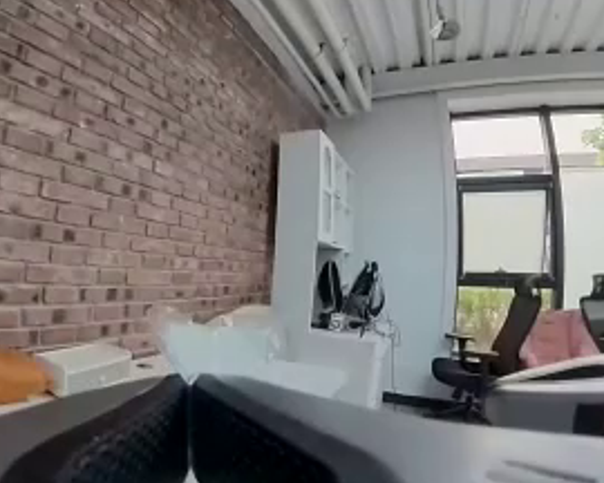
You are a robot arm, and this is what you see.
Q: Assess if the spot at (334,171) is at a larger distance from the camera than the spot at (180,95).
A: yes
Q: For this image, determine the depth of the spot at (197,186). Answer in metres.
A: 1.37m
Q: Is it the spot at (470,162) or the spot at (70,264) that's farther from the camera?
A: the spot at (470,162)
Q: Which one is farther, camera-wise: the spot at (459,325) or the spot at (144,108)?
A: the spot at (459,325)
